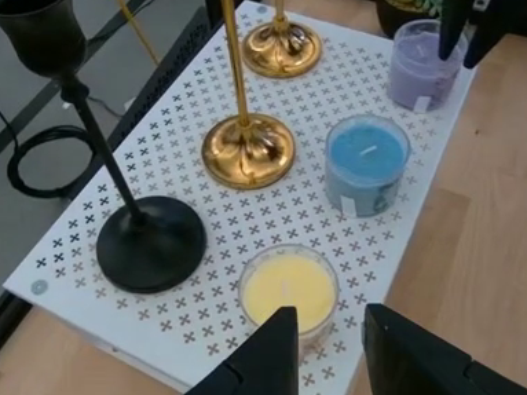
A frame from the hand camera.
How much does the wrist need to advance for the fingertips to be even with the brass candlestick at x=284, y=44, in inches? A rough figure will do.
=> 12 inches
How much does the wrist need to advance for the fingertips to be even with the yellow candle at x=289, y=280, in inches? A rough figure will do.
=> 4 inches
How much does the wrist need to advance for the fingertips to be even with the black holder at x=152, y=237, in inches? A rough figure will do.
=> 6 inches
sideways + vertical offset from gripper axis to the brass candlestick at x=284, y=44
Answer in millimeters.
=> 13 millimeters to the left / 83 millimeters up
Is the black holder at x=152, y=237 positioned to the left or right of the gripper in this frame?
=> left
